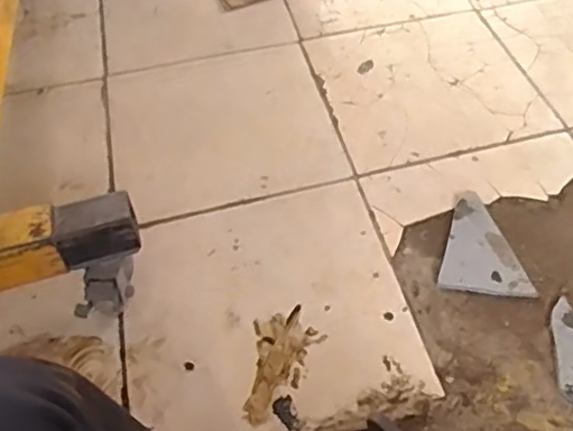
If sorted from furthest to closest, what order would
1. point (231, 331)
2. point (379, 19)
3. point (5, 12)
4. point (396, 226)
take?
point (379, 19) > point (5, 12) > point (396, 226) > point (231, 331)

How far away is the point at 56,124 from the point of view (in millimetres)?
1227

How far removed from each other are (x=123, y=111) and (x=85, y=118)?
7.1 centimetres

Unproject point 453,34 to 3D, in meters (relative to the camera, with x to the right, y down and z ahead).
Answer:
(0.356, -0.387, 1.320)

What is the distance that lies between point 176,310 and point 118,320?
0.266 ft

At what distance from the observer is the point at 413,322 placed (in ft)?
2.947

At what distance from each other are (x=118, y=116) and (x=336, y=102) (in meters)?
0.410

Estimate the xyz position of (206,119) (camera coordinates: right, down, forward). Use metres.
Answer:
(-0.147, -0.179, 1.194)

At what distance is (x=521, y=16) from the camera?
1.345 meters

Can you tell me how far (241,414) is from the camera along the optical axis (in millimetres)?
836

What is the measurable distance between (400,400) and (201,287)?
324 millimetres

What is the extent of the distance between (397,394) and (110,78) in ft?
2.771

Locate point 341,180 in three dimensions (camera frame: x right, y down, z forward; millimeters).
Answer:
(93, -60, 1073)

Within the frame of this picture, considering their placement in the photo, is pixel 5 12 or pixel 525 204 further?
pixel 5 12

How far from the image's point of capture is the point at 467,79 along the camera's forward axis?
121.8cm

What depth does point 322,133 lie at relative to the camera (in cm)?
114.1

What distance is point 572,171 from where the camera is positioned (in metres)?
1.047

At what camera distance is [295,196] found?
1.065 metres

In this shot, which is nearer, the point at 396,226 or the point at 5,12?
the point at 396,226

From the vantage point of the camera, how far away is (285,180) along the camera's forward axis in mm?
1087

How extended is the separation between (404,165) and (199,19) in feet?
2.023

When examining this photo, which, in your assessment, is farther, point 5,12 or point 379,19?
point 379,19

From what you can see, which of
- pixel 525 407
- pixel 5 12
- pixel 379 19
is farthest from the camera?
pixel 379 19
